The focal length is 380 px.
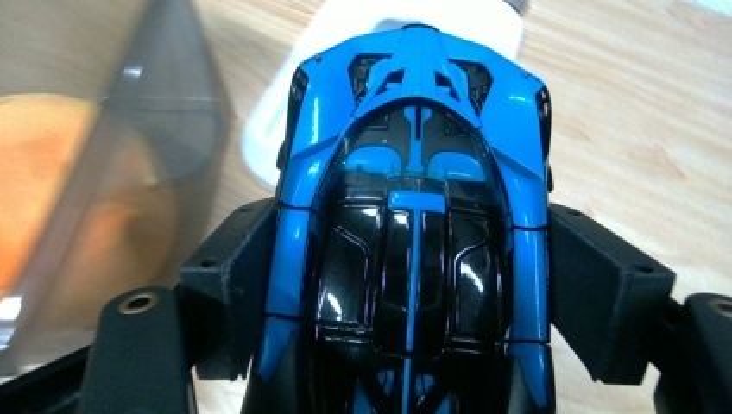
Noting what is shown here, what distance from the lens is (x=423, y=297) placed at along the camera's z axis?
76mm

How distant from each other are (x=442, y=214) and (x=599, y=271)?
0.101 ft

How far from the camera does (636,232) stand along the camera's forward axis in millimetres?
251

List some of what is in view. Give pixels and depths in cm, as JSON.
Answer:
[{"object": "blue toy car", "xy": [415, 225], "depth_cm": 7.9}]

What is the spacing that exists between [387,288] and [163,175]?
0.26 metres

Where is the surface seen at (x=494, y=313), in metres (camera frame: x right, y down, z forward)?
(0.026, 0.022, 0.077)

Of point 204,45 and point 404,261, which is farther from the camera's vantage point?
point 204,45

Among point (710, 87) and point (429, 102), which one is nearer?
point (429, 102)

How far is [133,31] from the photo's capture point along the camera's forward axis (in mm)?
342

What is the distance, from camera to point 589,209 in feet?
0.85

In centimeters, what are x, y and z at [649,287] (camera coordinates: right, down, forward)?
(4.8, 1.4, 6.3)

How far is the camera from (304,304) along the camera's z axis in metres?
0.08

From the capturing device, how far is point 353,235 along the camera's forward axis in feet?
0.27

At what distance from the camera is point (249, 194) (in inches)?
10.64

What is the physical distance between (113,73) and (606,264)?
1.269 feet

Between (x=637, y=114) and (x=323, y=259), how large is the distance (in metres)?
0.32

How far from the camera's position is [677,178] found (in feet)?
0.87

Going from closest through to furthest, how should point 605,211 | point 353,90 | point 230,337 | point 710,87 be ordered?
point 230,337 → point 353,90 → point 605,211 → point 710,87
